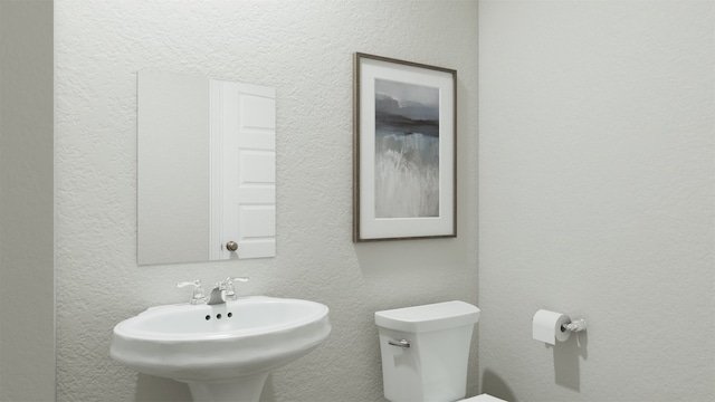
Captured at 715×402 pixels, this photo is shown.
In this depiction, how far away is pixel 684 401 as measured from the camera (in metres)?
1.65

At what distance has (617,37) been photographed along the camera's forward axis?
1830 mm

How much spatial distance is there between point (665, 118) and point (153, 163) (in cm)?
171

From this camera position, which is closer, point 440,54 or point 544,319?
point 544,319

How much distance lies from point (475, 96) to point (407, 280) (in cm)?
94

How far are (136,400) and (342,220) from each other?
3.11ft

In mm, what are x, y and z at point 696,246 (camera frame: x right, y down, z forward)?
(1091, 146, 1613)

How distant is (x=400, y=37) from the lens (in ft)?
7.14

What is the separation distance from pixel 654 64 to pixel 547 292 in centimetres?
95

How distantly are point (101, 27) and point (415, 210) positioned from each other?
136 cm

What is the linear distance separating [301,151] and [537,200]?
3.32 feet

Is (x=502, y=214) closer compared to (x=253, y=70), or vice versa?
(x=253, y=70)

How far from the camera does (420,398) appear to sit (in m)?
1.93

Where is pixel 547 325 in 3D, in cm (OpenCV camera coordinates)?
(73, 48, 192)

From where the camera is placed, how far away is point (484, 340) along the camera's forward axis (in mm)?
2369

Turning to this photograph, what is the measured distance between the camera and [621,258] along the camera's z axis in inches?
71.3

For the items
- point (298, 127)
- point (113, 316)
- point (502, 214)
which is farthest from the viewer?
point (502, 214)

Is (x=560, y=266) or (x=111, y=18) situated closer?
(x=111, y=18)

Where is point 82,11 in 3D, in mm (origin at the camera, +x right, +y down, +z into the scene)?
(-851, -585, 1550)

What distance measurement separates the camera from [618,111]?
5.98 feet

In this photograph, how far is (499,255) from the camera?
2295 millimetres

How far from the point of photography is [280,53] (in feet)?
6.16

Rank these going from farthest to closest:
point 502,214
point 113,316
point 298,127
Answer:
point 502,214
point 298,127
point 113,316
